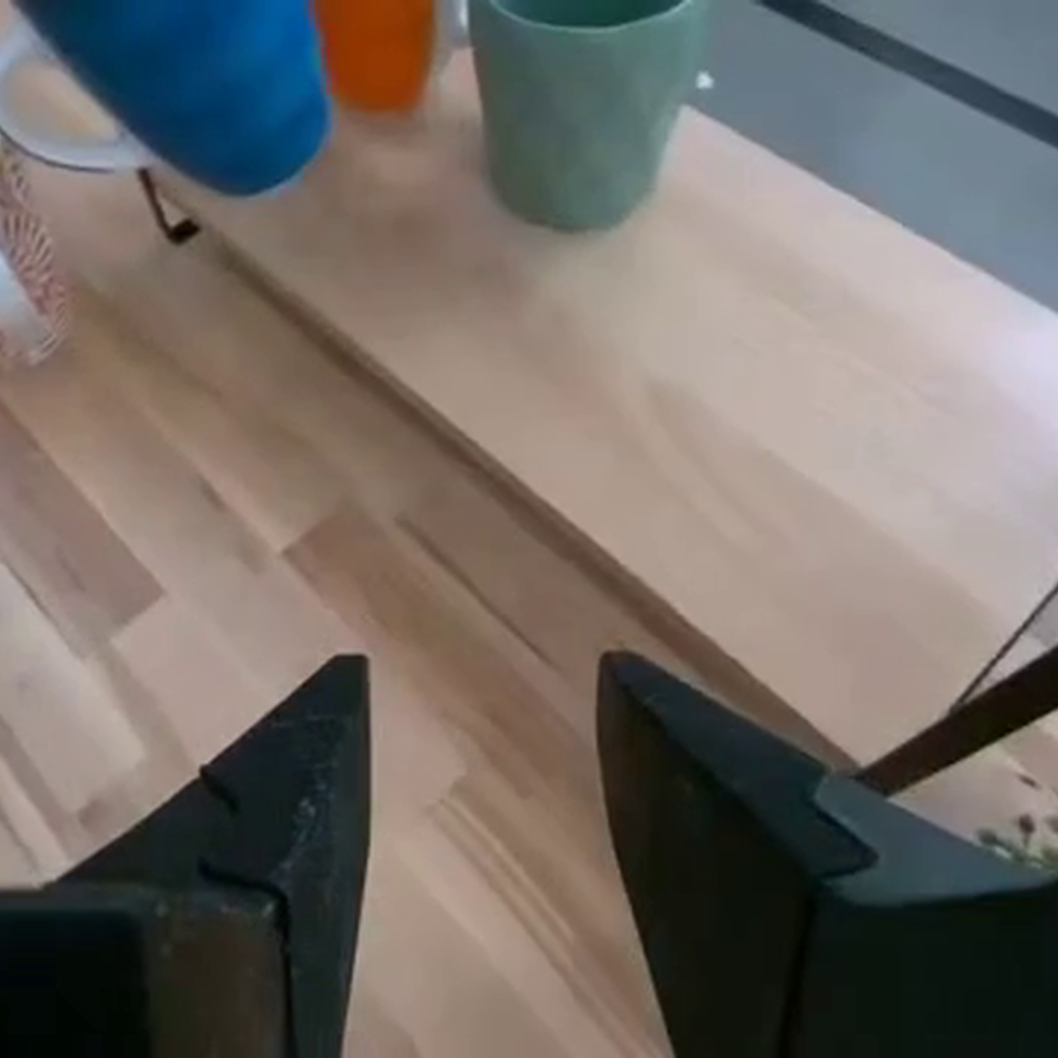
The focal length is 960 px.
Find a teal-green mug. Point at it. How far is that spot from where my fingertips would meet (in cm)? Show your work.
Where the fingertips would meet: pixel (500, 696), depth ≈ 10.9 cm
Teal-green mug: pixel (583, 60), depth ≈ 32.6 cm
Ahead = object depth - fingertip depth = 32.6 - 10.9 = 21.7 cm
Right of the fingertips ≈ 4.9 cm
Down from the fingertips ≈ -18.1 cm
Distance = √(ahead² + right² + down²) = √(21.7² + 4.9² + (-18.1)²) = 28.7 cm
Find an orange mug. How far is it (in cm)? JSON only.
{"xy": [368, 54], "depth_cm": 41.4}
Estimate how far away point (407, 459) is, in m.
0.41
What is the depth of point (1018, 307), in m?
0.36
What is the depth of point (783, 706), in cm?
30.3
